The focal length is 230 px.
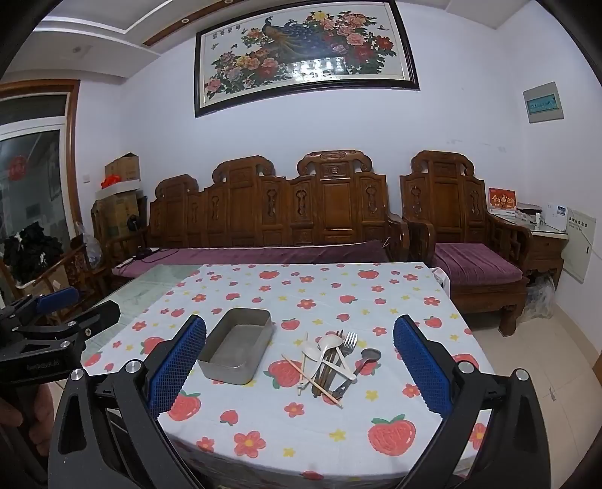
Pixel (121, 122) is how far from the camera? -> ~176 cm
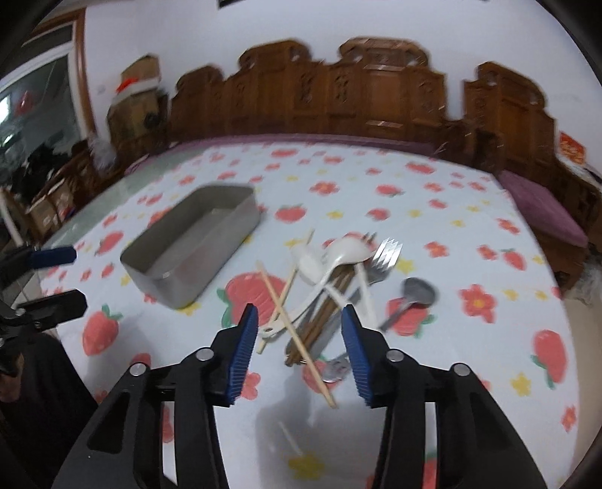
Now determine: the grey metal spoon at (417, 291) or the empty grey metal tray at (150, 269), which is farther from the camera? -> the empty grey metal tray
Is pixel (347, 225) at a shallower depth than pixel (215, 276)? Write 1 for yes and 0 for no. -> 0
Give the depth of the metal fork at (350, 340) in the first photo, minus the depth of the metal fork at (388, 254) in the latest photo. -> 23 cm
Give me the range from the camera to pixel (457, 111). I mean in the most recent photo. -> ~89 cm
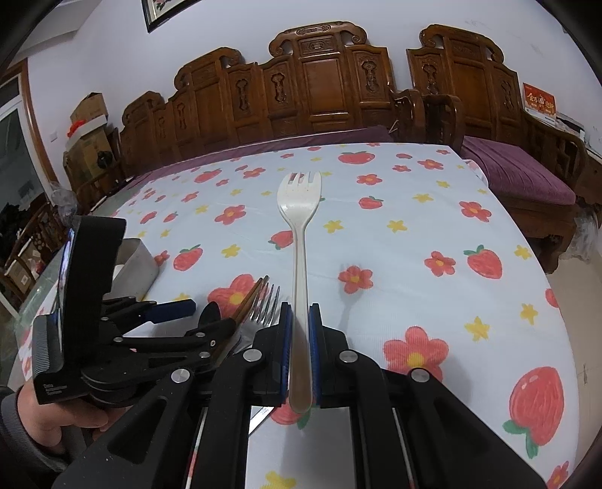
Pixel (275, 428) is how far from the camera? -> ~13 cm
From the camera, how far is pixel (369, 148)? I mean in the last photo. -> ~49 cm
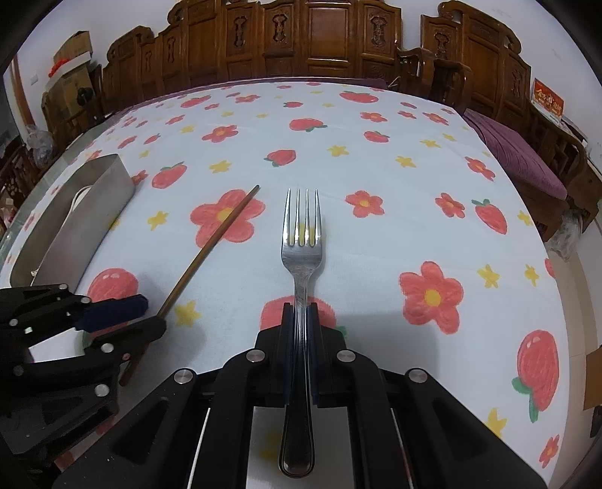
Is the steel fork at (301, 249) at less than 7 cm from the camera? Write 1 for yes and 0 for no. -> 0
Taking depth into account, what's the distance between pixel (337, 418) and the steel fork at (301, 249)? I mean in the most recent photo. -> ~11 cm
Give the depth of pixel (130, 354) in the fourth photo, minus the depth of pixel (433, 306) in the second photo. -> -12 cm
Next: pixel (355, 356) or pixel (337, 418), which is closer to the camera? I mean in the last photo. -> pixel (355, 356)
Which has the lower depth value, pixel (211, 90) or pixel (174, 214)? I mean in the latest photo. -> pixel (174, 214)
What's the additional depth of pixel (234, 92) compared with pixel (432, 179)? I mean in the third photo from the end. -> ~84 cm
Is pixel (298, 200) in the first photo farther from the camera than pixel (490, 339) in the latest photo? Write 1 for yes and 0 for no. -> 1
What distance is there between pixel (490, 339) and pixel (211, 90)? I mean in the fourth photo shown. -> ~74 cm
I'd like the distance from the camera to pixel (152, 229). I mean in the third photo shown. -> ~41 cm
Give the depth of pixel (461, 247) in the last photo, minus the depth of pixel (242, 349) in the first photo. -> -34 cm
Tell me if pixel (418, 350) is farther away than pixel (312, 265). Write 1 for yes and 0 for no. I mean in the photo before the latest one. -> 0
